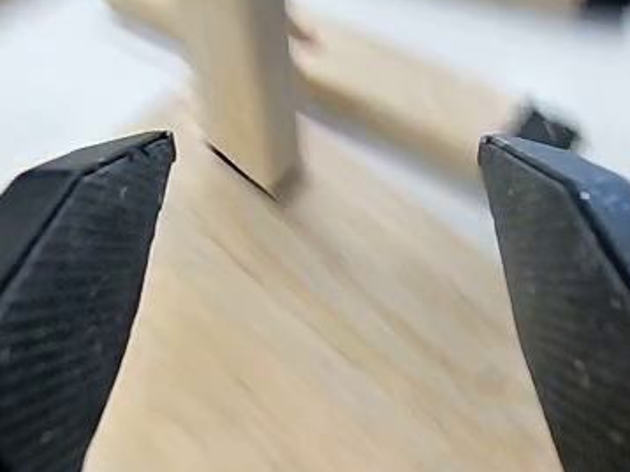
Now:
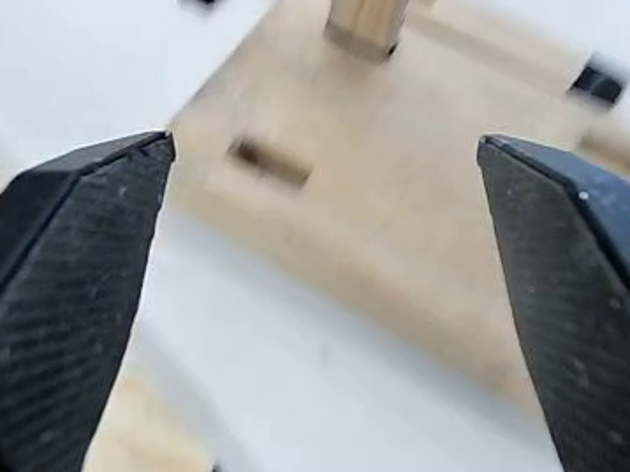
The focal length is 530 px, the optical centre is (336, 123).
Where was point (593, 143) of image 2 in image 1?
hidden
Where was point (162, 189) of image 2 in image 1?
on the gripper
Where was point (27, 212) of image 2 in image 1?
on the gripper
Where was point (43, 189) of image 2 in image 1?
on the gripper
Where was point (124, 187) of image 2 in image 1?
on the gripper
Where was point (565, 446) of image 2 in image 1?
on the gripper
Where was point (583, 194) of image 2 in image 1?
on the gripper
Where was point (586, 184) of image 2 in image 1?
on the gripper
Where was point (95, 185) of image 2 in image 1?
on the gripper
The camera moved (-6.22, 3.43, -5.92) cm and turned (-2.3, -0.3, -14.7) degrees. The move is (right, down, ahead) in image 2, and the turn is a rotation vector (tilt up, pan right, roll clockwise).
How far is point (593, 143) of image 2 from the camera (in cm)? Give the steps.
Match in image 1: hidden, so can't triangulate
Depth ≈ 23.6 cm
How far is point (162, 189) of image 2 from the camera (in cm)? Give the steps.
Match in image 1: it moves with the camera, so can't triangulate
Depth ≈ 9.9 cm
